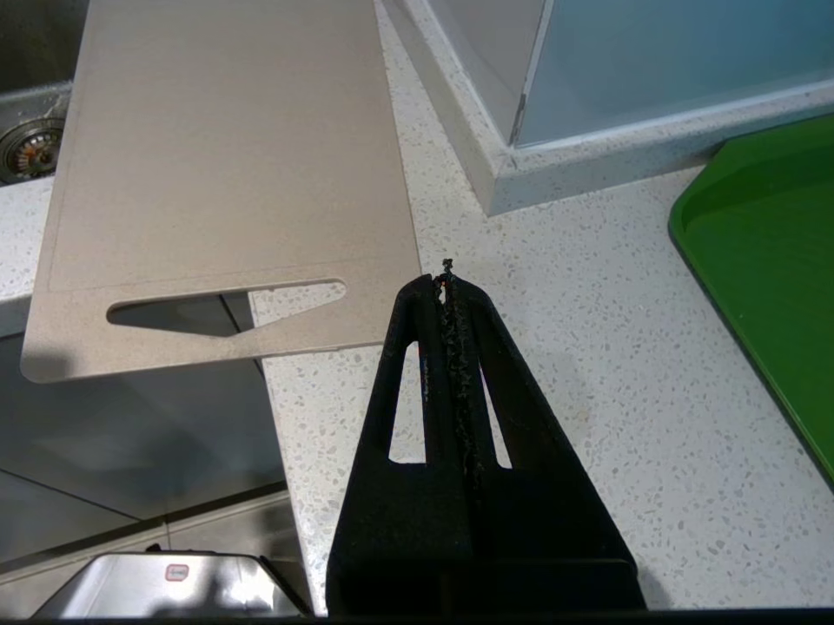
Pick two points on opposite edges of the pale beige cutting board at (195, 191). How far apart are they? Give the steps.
Physical span ≈ 24.7 cm
Opposite edges: (53, 191), (407, 191)
Apparent span = 407 - 53 = 354 px
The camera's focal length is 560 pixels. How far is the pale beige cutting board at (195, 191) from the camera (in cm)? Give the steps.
Depth = focal length × physical span / apparent span = 560 × 24.7 / 354 = 39.1 cm
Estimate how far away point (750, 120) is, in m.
0.37
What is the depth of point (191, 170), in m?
0.39
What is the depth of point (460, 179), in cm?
39.5
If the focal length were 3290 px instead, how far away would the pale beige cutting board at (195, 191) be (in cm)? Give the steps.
Depth = focal length × physical span / apparent span = 3290 × 24.7 / 354 = 229.6 cm
